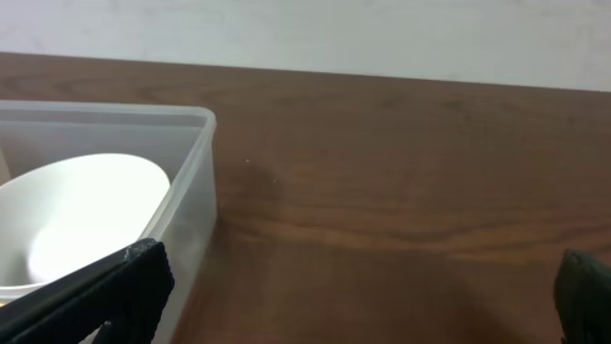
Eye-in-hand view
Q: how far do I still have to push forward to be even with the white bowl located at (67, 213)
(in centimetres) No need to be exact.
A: 15
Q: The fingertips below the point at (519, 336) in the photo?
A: no
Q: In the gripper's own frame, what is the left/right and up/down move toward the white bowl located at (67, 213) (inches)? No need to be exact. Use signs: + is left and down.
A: (+8, +4)
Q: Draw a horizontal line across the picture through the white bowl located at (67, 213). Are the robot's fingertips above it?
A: no
